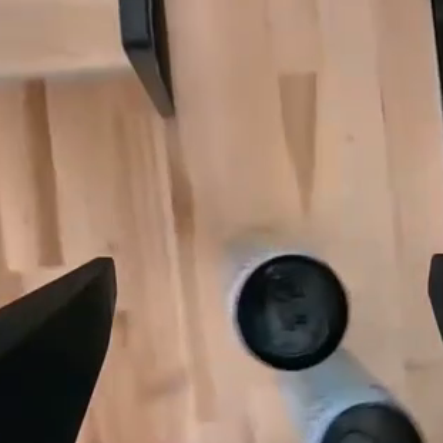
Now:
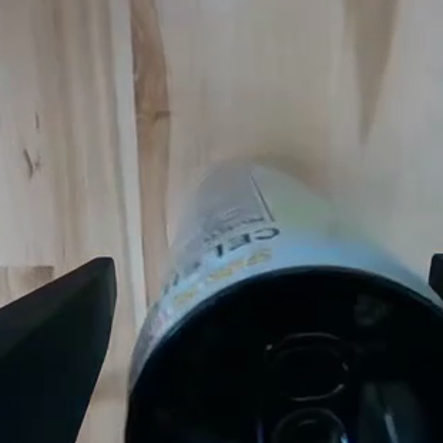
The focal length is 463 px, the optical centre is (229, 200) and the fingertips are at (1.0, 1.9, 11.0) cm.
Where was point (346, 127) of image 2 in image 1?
[294, 206]
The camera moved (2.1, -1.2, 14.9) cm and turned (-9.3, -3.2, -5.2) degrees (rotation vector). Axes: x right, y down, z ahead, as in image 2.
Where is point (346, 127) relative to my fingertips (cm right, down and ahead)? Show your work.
In image 1: (294, 206)
Lens distortion: small
With the camera's turn undone = (294, 206) rotated by (9.3, 3.2, 5.2) degrees = (324, 137)
Shift in x = 324 − 346 = -22 px
Pixels from centre = 324 − 229 = 95 px
Depth = (focal length × move right − pixels from centre × move ahead) ÷ shift = (463 × 2.1 − 95 × 14.9) ÷ (-22) = (972.3 − 1415.5) ÷ (-22) = -443.2 ÷ (-22) = 20.1 cm
Right of the camera = (x − centre x) × depth ÷ focal length = (346 − 229) × 20.1 ÷ 463 = 5.1 cm
Down from the camera = (y − centre y) × depth ÷ focal length = (127 − 200) × 20.1 ÷ 463 = -3.2 cm
From the fingertips = (right, down, depth) − fingertips = (5.1, -3.2, 20.1) − (1.0, 1.9, 11.0) = (4.1, -5.1, 9.1) cm
Is that point where the fingertips would close? no
